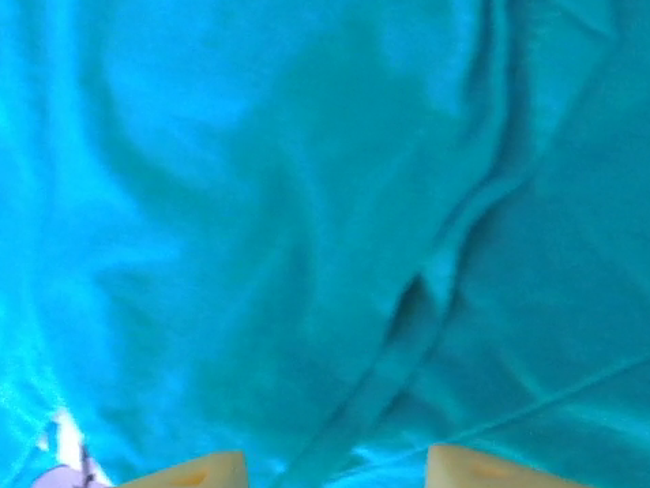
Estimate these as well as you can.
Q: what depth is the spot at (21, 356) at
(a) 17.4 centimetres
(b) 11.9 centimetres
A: (a) 17.4 centimetres
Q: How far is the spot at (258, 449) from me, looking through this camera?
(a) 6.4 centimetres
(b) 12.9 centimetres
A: (b) 12.9 centimetres
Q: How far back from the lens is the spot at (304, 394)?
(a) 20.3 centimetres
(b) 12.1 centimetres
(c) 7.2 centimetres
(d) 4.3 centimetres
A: (b) 12.1 centimetres
